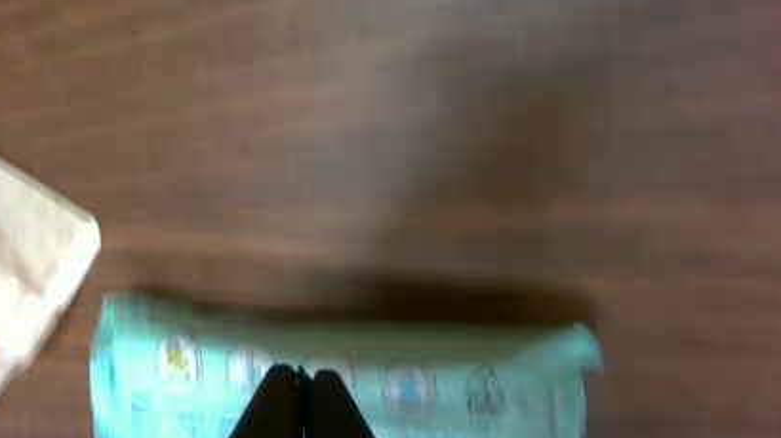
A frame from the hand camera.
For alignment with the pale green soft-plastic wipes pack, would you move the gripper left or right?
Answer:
right
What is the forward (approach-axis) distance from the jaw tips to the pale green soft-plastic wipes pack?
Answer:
~0.034 metres
